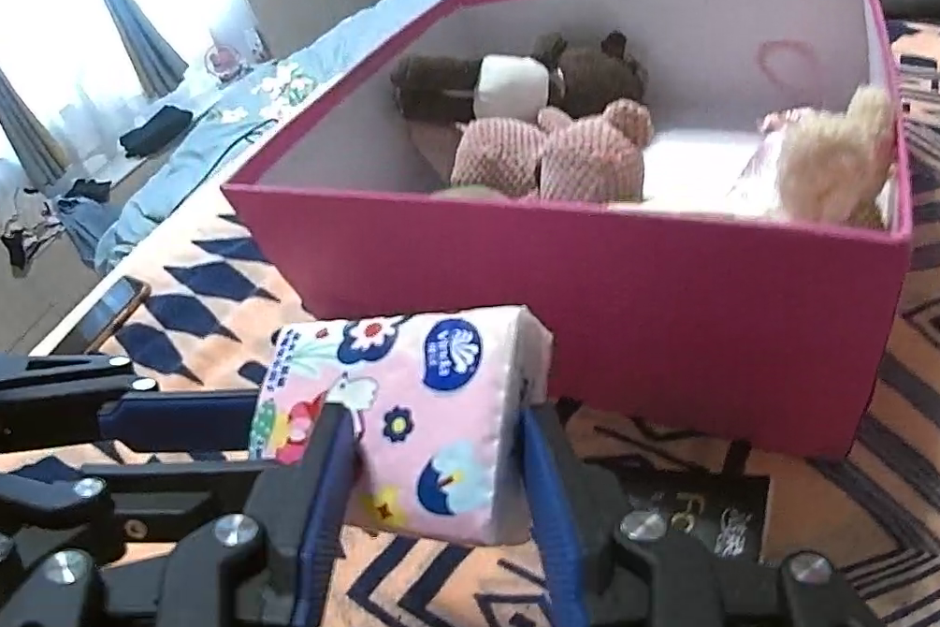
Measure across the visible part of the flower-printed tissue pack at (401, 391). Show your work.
Actual size ≈ 4.8 cm
Opposite edges: (383, 530), (411, 315)
Apparent size = √((411 − 383)² + (530 − 315)²) = 217 px
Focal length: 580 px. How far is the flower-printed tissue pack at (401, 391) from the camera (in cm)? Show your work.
Depth = focal length × actual size / apparent size = 580 × 4.8 / 217 = 12.8 cm
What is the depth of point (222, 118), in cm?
118.9
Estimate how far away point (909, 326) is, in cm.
17.7
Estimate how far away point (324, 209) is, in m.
0.23
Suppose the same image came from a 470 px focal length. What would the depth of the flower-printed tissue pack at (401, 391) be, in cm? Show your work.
Depth = focal length × actual size / apparent size = 470 × 4.8 / 217 = 10.4 cm
